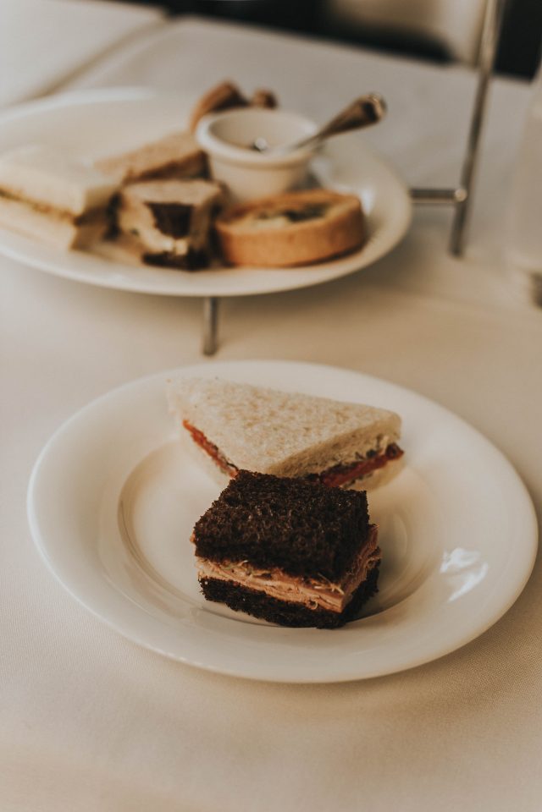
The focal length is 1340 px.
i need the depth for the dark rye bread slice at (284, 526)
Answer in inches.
17.3 inches

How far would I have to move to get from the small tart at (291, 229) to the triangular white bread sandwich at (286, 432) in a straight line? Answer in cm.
13.2 centimeters

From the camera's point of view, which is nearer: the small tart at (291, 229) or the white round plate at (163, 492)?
the white round plate

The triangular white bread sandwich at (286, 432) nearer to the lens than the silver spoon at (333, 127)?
yes

